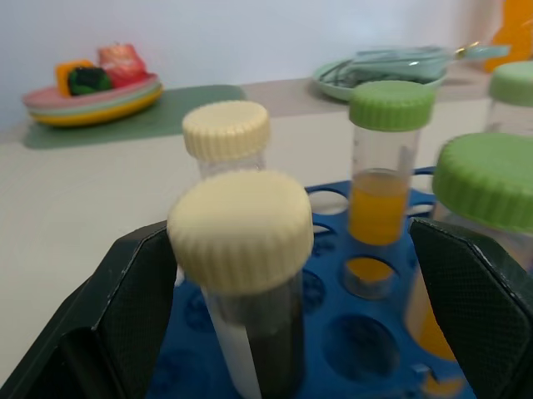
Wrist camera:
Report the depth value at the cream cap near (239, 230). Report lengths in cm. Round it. 7 cm
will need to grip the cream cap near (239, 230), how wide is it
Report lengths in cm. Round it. 3 cm
